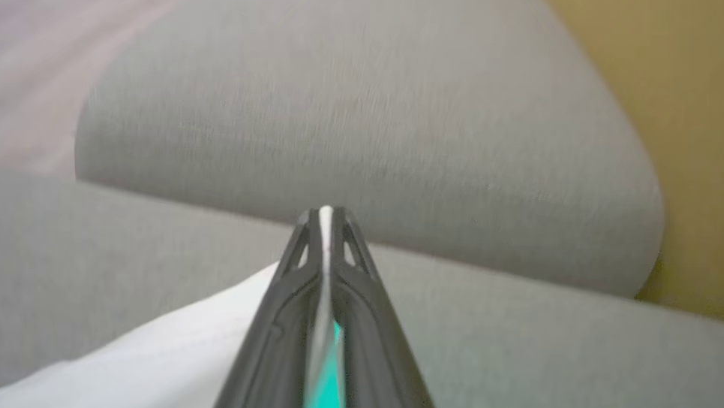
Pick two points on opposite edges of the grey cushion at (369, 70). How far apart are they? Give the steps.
Actual size ≈ 51.2 cm
Opposite edges: (154, 24), (632, 128)
Size in the image = √((632 - 154)² + (128 - 24)²) = 489 px
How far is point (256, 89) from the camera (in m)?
0.325
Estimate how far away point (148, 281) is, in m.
0.172
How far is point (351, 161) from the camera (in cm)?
30.1
